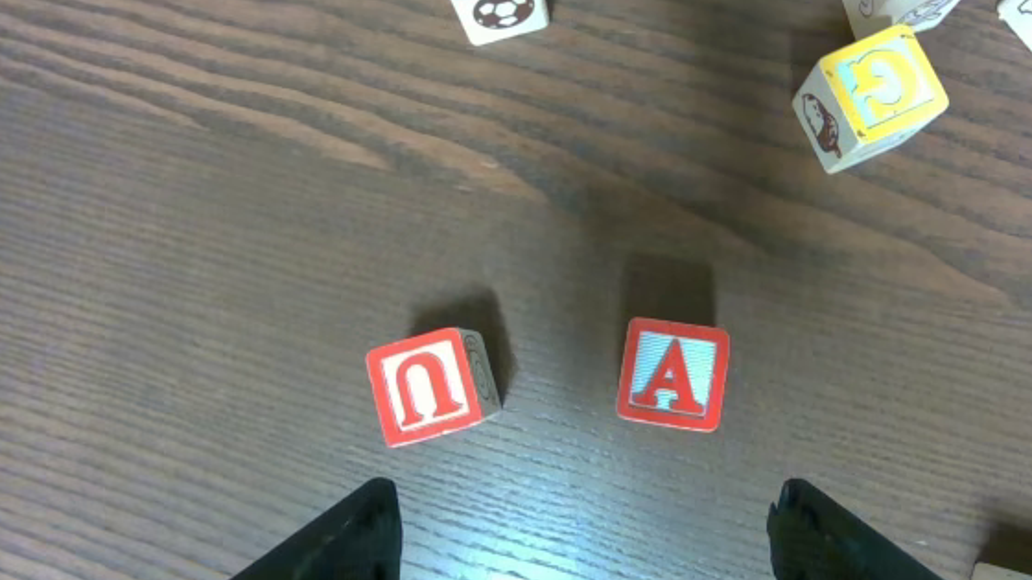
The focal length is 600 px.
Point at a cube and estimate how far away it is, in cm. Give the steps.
Location: (435, 393)
Edges: (375, 400), (489, 369)
Span in pixels = sqrt((489 - 375)^2 + (400 - 369)^2) = 118 px
True span ≈ 3.6 cm
Depth = focal length * true span / span in pixels = 600 * 3.6 / 118 = 18.3 cm
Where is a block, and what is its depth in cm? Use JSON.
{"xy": [868, 98], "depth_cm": 17.9}
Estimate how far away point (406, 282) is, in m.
0.214
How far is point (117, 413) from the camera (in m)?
0.217
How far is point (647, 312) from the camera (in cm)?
20.8
